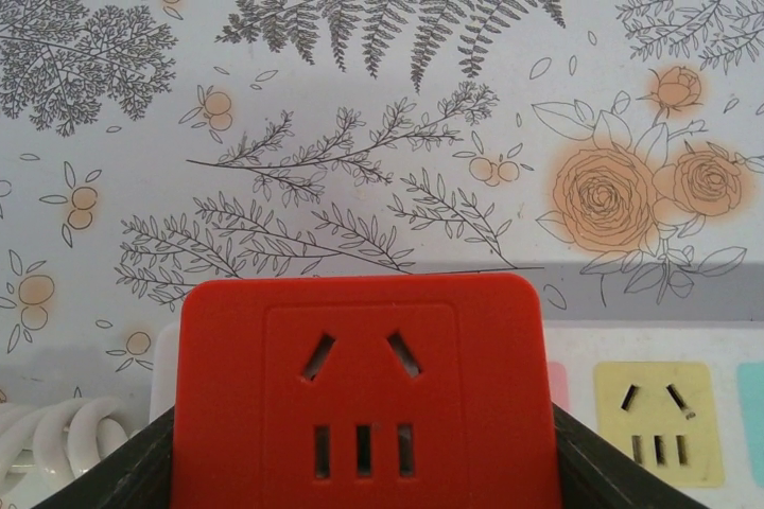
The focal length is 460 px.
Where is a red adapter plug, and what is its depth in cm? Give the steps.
Position in the image: (364, 392)
Endpoints: (177, 391), (548, 391)
Size in the image = 548 - 177 = 371 px
Actual size ≈ 5.7 cm
Distance from the camera = focal length * actual size / size in the image = 460 * 5.7 / 371 = 7.1 cm
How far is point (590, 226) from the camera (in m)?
0.171
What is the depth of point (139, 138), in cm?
17.5
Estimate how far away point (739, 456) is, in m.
0.151
